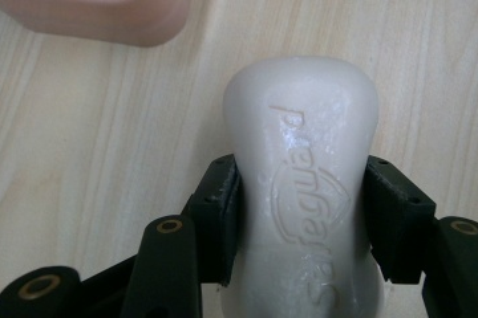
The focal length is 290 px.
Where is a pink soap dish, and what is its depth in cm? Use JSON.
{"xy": [136, 23], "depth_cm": 11.5}
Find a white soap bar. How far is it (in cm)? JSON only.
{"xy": [299, 102], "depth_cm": 7.6}
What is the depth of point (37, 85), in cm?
13.3
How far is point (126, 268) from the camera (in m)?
0.065
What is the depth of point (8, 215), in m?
0.129
